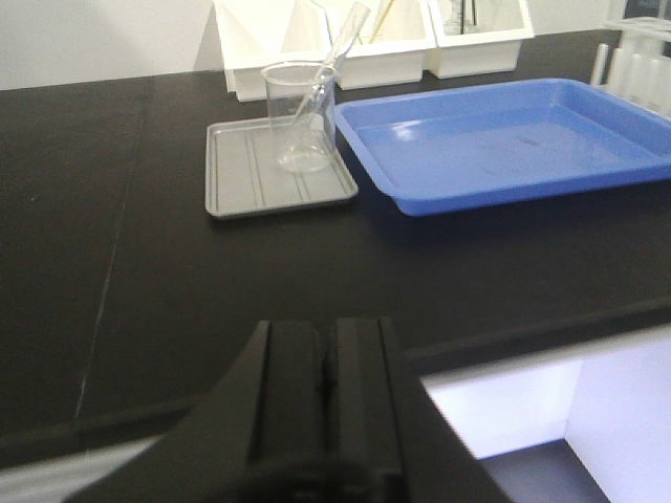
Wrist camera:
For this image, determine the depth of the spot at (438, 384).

33.2 cm

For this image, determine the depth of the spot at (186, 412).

29.8 cm

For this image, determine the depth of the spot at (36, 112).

76.3 cm

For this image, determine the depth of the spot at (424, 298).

37.0 cm

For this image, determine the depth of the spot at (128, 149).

63.3 cm

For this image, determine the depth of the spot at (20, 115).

75.7 cm

